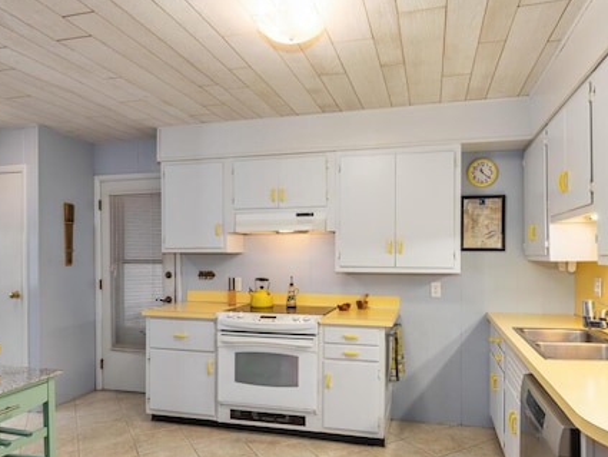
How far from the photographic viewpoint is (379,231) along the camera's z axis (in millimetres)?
3333

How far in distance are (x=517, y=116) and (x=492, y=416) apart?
217cm

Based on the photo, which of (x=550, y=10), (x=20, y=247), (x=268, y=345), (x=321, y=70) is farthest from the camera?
(x=20, y=247)

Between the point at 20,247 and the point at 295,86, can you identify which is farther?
the point at 20,247

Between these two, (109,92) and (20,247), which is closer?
(109,92)

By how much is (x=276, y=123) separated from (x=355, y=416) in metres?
2.32

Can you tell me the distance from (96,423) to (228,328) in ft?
4.53

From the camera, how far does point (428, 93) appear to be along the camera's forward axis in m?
3.03

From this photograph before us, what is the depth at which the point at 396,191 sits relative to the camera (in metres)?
3.30

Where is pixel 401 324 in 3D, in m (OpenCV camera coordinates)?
(0.81, 0.79, 3.51)

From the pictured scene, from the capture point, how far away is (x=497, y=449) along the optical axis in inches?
114

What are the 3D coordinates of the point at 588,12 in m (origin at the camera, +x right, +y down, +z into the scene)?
(1.25, -0.94, 1.90)

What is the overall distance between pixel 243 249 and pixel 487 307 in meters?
2.14

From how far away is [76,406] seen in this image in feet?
12.8

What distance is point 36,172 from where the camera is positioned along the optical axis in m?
3.87

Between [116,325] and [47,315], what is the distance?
0.67 metres

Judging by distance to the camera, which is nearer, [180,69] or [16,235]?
[180,69]

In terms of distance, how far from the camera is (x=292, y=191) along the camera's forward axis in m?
3.55

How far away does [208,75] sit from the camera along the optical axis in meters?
2.73

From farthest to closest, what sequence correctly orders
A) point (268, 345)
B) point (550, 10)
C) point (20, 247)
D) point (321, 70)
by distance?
point (20, 247) > point (268, 345) > point (321, 70) > point (550, 10)

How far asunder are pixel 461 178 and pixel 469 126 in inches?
16.5

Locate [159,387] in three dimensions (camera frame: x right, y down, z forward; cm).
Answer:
(-116, 129, 349)

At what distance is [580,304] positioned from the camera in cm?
310
